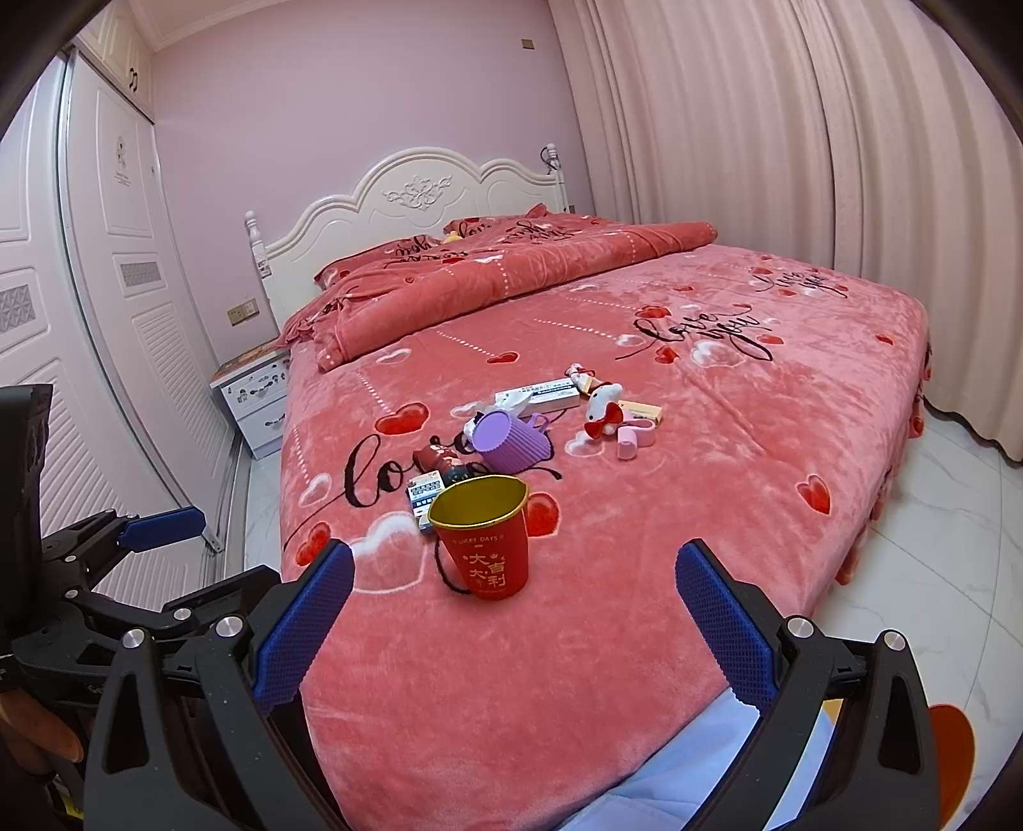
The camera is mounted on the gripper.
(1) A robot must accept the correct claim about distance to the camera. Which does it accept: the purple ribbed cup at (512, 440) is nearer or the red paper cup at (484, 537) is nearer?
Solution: The red paper cup is nearer
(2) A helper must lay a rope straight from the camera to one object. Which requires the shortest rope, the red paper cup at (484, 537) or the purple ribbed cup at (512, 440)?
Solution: The red paper cup
